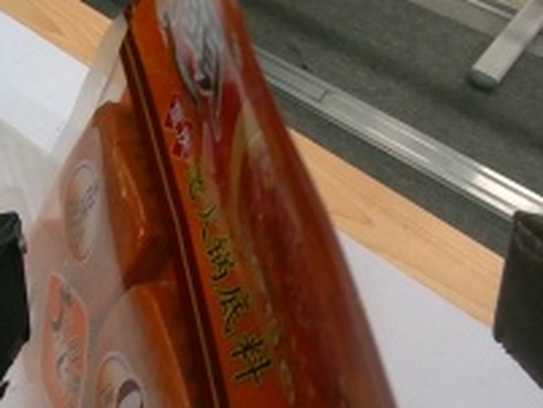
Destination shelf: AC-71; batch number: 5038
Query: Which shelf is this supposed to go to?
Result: Shelf AC-71
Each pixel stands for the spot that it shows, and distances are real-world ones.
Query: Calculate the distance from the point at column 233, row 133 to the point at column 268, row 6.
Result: The point at column 233, row 133 and the point at column 268, row 6 sit about 57.3 inches from each other.
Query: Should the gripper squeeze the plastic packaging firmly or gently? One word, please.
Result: Gently
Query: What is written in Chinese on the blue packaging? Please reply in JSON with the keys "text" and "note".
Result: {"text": "火锅底料", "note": "The packaging is orange-red, not blue; these are the clearly readable characters."}
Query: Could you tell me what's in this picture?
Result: An orange-red plastic packet with Chinese writing on it, showing reddish-orange blocks through a clear part, is held up between two dark gripper fingers above a white surface with a wooden edge.
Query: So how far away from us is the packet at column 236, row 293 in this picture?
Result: The photo places the packet at column 236, row 293 at a depth of 5.5 inches.
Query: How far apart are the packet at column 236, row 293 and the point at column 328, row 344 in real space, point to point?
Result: As the crow flies, the packet at column 236, row 293 to the point at column 328, row 344 is 1.7 inches.
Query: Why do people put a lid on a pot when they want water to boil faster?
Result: The lid traps heat and steam, so the water warms up more quickly.
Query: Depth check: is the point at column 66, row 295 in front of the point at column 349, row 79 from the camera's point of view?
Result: Yes
